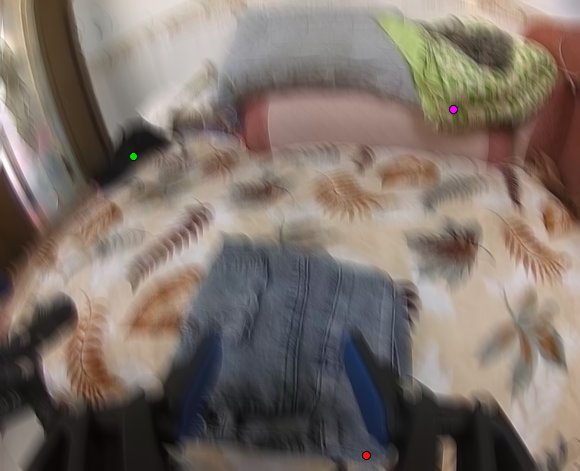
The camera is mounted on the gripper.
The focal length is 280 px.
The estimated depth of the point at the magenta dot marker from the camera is 0.51 meters.
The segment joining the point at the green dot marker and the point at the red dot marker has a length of 0.97 meters.
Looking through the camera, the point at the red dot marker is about 0.16 meters away.
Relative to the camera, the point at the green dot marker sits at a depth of 0.79 meters.
